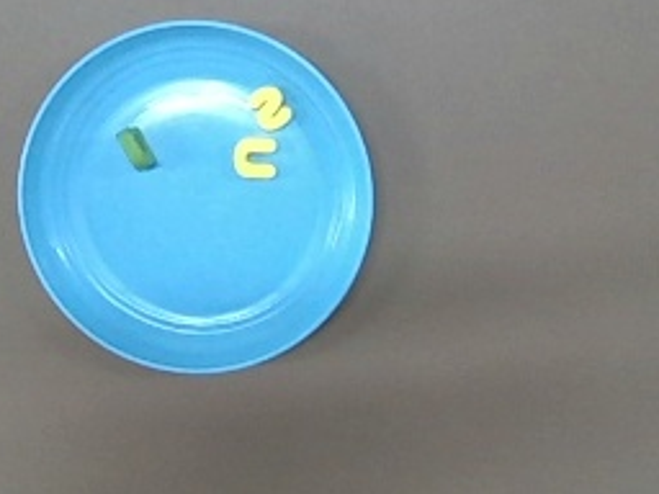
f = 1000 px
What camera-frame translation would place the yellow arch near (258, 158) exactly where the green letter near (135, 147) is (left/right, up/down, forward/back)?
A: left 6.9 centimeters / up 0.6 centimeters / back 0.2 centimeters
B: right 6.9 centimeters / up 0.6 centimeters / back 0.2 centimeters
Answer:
A
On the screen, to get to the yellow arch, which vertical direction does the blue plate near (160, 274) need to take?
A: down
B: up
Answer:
B
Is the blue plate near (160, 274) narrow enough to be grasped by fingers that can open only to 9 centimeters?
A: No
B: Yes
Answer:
A
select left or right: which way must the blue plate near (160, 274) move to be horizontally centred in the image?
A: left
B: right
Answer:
B
